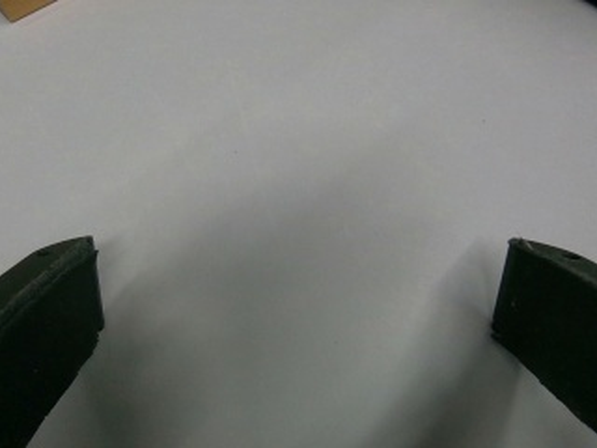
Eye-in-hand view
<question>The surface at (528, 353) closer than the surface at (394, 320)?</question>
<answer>Yes</answer>
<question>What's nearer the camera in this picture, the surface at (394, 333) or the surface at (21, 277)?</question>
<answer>The closer one is the surface at (21, 277).</answer>
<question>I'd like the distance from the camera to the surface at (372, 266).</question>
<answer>It's roughly 11.3 cm from the lens.</answer>
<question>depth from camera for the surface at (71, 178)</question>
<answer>About 11.7 cm from the camera.</answer>
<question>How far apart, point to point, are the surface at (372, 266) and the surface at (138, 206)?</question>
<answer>approx 6.9 cm</answer>
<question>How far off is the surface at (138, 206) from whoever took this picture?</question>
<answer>It's 11.5 cm away.</answer>
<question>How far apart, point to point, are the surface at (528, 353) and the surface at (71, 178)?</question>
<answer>Close to 12.5 cm.</answer>
